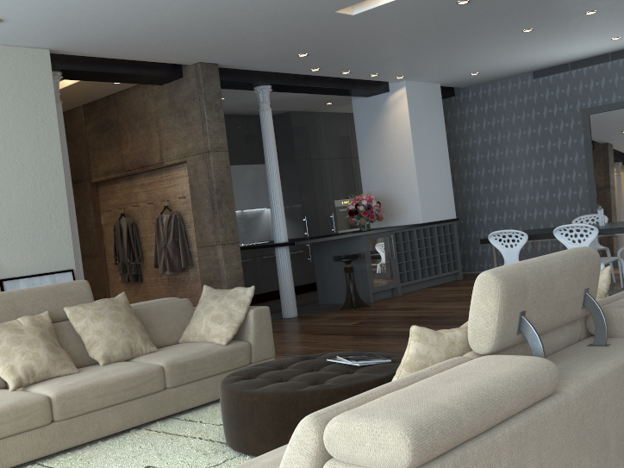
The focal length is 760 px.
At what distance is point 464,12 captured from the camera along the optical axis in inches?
296

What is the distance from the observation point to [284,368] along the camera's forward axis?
172 inches

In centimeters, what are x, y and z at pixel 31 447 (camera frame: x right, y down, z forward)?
(-152, 116, 408)

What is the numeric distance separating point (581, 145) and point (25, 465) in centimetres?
939

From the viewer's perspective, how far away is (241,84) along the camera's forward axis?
918 centimetres

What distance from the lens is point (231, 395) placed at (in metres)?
3.88

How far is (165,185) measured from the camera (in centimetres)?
886

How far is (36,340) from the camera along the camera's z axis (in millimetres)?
4598

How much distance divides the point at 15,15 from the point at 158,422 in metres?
3.28

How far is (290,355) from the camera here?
677 centimetres

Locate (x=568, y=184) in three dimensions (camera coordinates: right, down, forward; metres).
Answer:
(3.76, -0.74, 11.49)

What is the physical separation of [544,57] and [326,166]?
4.03 meters

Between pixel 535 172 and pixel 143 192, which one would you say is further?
pixel 535 172

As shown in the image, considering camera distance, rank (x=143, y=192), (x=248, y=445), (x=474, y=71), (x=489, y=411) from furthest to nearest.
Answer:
(x=474, y=71) → (x=143, y=192) → (x=248, y=445) → (x=489, y=411)

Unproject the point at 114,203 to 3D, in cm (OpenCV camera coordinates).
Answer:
(-251, -38, 958)

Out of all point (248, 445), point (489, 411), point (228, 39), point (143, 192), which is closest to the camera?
point (489, 411)

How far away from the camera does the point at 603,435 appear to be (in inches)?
94.1

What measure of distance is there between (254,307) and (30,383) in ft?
5.54

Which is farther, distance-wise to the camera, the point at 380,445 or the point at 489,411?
the point at 489,411

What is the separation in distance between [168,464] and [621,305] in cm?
228

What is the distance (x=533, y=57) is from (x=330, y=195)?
4114mm

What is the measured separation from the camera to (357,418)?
5.86ft

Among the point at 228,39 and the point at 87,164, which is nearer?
the point at 228,39
